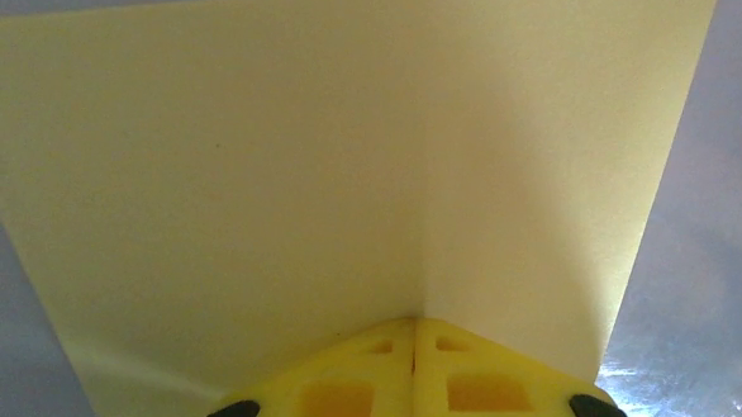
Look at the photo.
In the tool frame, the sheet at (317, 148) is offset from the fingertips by 13 mm to the left, 44 mm up and 9 mm back.
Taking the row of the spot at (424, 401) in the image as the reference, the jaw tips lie above it.
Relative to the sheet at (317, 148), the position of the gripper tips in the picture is lower.
